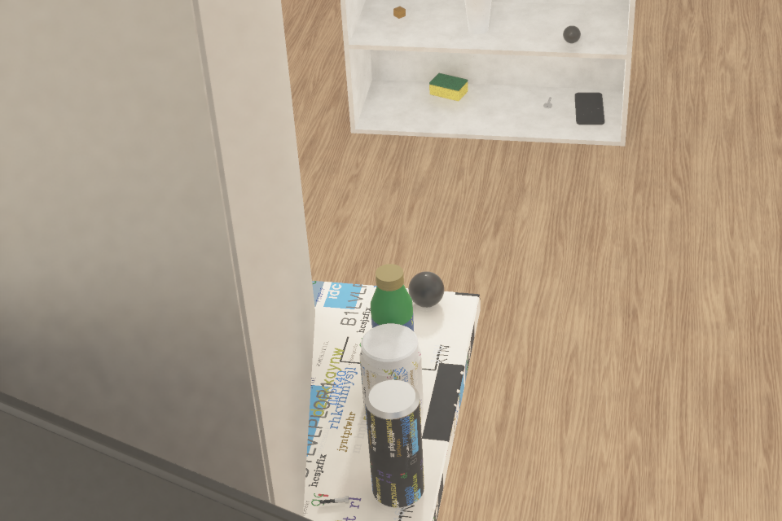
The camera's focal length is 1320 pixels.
| measured depth of the can at x=395, y=443 (feet) | 4.1 |
| nearer the camera, pixel x=282, y=187 or the ball at x=426, y=289 | pixel x=282, y=187 |
| pixel x=361, y=397 distance to camera (feet) | 4.8 |
| distance camera to pixel x=490, y=7 (feet) | 11.0 |
| pixel x=266, y=255/pixel x=305, y=358 closer to camera | pixel x=266, y=255 |
| pixel x=631, y=172 depth (from camera) (feet) | 10.5 |
| estimated depth of pixel x=423, y=291 (feet) | 5.1 |
